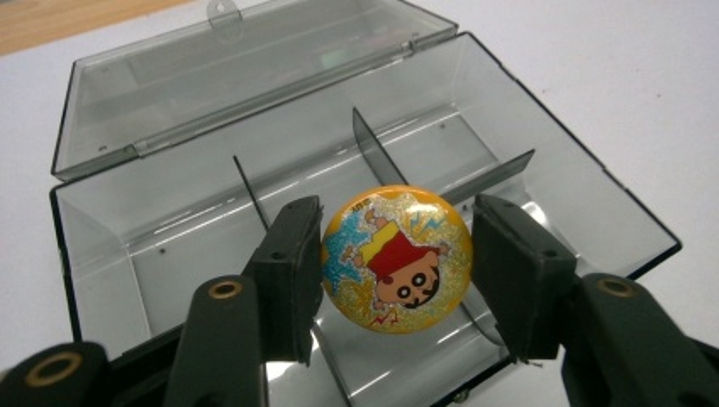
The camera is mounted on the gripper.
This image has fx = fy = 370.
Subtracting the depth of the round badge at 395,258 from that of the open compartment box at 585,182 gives 54 millimetres.
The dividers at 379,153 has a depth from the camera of 166 millimetres.
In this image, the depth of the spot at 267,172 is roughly 177 millimetres.
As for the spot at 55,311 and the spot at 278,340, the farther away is the spot at 55,311.
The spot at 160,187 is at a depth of 155 millimetres.
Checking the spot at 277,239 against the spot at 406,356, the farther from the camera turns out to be the spot at 406,356.
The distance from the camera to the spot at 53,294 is 156 millimetres.
